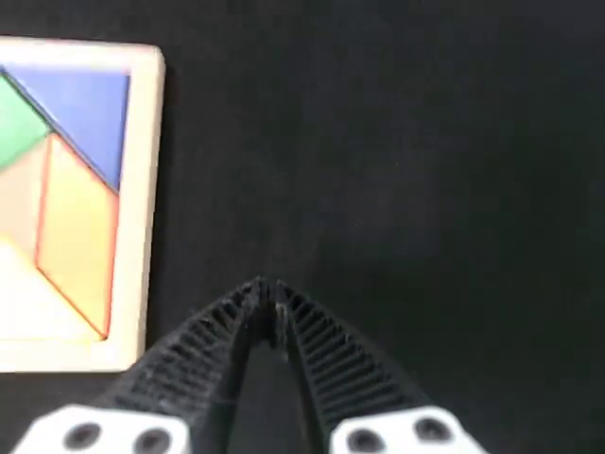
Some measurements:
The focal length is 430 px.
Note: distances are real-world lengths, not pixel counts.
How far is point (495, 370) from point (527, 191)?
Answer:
2.8 in
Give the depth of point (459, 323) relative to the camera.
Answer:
6.4 in
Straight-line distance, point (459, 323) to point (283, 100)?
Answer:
4.3 in
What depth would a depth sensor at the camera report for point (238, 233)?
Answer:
6.3 in
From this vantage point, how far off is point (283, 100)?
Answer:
6.6 in
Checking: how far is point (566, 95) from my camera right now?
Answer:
7.0 in
